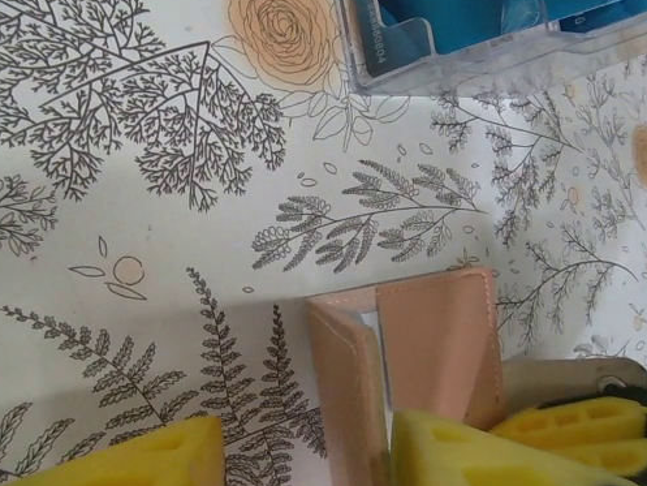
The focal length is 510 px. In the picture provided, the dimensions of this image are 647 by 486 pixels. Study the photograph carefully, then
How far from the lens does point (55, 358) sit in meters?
0.110

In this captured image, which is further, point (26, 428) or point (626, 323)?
point (626, 323)

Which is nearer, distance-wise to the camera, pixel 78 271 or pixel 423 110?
pixel 78 271

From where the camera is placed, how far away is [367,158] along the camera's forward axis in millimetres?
175

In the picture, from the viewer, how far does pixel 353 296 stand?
163 mm

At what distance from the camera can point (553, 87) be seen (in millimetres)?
250

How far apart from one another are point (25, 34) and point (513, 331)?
200 mm

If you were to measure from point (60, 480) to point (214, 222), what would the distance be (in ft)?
0.266

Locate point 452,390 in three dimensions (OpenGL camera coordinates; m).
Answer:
(0.048, -0.055, -0.190)

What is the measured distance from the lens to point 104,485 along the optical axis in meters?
0.070

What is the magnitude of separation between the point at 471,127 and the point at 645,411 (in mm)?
120

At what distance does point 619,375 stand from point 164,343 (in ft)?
0.540

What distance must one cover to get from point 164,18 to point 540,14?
10.8cm

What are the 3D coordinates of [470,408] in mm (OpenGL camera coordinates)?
(56, -63, -194)

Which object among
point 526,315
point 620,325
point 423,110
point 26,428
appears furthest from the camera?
point 620,325

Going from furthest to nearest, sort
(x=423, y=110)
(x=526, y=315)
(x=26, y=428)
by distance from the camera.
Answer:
(x=526, y=315) > (x=423, y=110) > (x=26, y=428)

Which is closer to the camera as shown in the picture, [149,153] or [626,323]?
[149,153]

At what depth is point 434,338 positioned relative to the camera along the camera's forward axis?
0.186 metres

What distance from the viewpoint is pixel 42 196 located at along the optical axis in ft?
0.368

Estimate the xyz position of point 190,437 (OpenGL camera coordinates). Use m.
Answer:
(-0.021, -0.031, -0.080)

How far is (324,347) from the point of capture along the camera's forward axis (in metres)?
0.135

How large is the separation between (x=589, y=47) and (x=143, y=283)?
16.0 cm

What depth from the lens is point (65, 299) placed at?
0.113m
